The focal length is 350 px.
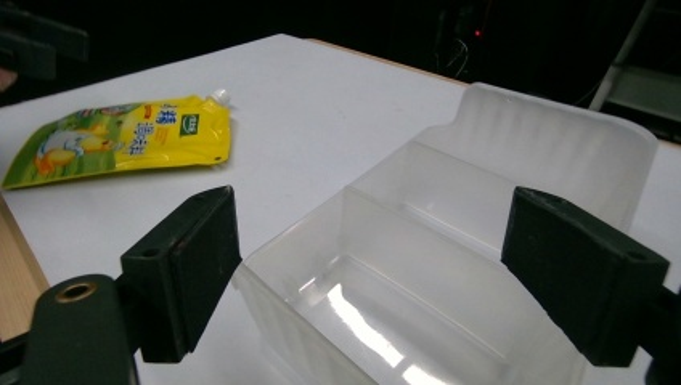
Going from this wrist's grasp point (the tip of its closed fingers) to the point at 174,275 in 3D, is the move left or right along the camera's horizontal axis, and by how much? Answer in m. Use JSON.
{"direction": "left", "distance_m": 0.040}

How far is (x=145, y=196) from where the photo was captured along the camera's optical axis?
1.014 feet

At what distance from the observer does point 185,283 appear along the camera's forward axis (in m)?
0.068

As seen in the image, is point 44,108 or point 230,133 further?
point 44,108

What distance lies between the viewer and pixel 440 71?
6.156ft

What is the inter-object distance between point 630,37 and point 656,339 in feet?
5.544

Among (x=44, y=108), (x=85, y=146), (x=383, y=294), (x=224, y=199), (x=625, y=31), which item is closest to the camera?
(x=224, y=199)

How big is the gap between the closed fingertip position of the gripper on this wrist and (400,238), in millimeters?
98

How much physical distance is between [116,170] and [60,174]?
0.168 ft

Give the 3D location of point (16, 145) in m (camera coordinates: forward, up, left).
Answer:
(0.378, 0.051, 0.352)

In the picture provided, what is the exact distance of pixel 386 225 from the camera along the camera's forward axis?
0.680 feet

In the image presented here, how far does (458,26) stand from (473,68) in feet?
0.779

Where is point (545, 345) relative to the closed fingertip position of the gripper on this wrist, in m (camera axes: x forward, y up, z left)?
(0.050, -0.065, -0.087)

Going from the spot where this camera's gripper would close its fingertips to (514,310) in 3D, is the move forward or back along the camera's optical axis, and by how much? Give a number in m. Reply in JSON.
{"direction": "forward", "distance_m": 0.059}

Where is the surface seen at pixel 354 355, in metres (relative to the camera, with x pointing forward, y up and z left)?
(0.198, -0.093, -0.008)

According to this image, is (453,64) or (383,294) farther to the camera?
(453,64)

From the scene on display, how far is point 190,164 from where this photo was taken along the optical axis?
12.84 inches

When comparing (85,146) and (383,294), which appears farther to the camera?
(85,146)

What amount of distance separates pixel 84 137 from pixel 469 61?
1951 millimetres

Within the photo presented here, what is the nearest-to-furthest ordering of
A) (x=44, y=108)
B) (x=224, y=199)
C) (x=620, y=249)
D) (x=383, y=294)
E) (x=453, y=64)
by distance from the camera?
(x=620, y=249), (x=224, y=199), (x=383, y=294), (x=44, y=108), (x=453, y=64)

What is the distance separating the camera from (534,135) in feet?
0.849

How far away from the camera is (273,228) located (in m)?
0.277

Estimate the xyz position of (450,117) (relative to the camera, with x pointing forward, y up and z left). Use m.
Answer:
(0.416, 0.089, -0.132)

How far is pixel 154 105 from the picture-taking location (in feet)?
1.303

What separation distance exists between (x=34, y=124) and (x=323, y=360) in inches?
18.81

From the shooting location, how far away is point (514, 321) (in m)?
0.175

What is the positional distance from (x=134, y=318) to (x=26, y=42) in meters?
0.273
